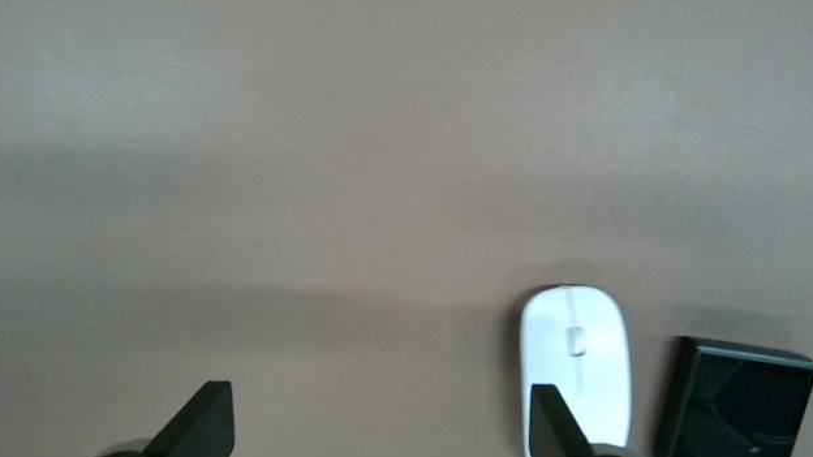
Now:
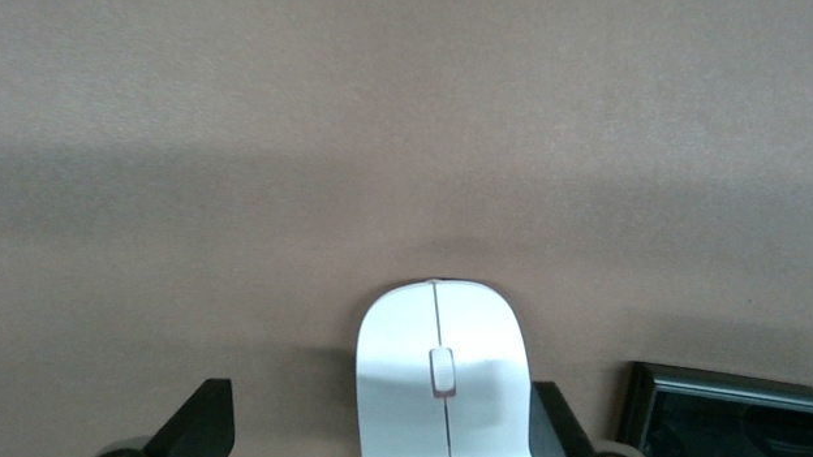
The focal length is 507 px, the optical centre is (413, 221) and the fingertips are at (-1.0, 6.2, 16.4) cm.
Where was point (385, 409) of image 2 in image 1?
[539, 364]
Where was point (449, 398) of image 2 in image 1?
[578, 357]
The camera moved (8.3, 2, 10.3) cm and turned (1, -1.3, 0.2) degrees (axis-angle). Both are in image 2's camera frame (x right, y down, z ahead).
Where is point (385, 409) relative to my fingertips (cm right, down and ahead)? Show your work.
Same point in image 1: (539, 364)
Lens distortion: small
With the camera's turn undone = (539, 364) rotated by (-1, 1.3, -0.2) degrees = (552, 374)
Shift in x = 552 − 385 = 167 px
Pixels from centre = 552 − 413 = 139 px
Depth = (focal length × move right − pixels from centre × move ahead) ÷ shift = (507 × 8.3 − 139 × 10.3) ÷ 167 = (4208.1 − 1431.7) ÷ 167 = 2776.4 ÷ 167 = 16.6 cm
Right of the camera = (x − centre x) × depth ÷ focal length = (385 − 413) × 16.6 ÷ 507 = -0.9 cm
Down from the camera = (y − centre y) × depth ÷ focal length = (409 − 221) × 16.6 ÷ 507 = 6.2 cm
Offset = (right, down, depth) − fingertips = (-0.9, 6.2, 16.6) − (-1.0, 6.2, 16.4) = (0.1, 0.0, 0.2) cm
Between the fingers? yes
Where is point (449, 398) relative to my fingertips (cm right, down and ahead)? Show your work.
Same point in image 1: (578, 357)
Lens distortion: small
With the camera's turn undone = (578, 357) rotated by (-1, 1.3, -0.2) degrees = (592, 367)
Shift in x = 592 − 449 = 143 px
Pixels from centre = 592 − 413 = 179 px
Depth = (focal length × move right − pixels from centre × move ahead) ÷ shift = (507 × 8.3 − 179 × 10.3) ÷ 143 = (4208.1 − 1843.7) ÷ 143 = 2364.4 ÷ 143 = 16.5 cm
Right of the camera = (x − centre x) × depth ÷ focal length = (449 − 413) × 16.5 ÷ 507 = 1.2 cm
Down from the camera = (y − centre y) × depth ÷ focal length = (398 − 221) × 16.5 ÷ 507 = 5.8 cm
Offset = (right, down, depth) − fingertips = (1.2, 5.8, 16.5) − (-1.0, 6.2, 16.4) = (2.2, -0.4, 0.1) cm
Between the fingers? maybe
